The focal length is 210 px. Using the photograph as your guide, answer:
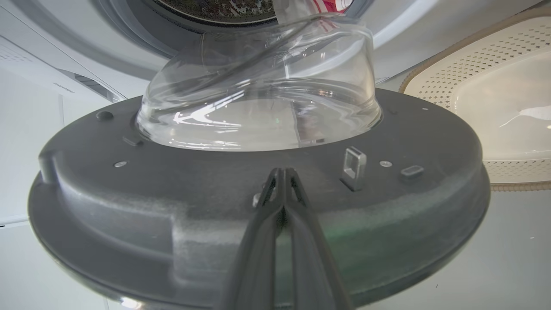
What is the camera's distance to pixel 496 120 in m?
0.371

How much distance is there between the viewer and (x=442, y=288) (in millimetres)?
449

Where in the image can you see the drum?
[206,6]

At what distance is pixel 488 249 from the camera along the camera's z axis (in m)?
0.382

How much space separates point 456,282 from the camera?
427mm

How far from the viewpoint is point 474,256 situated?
402mm

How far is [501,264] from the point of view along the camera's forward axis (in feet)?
1.181

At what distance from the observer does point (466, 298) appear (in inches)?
16.05

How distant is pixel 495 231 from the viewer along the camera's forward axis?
1.217 ft
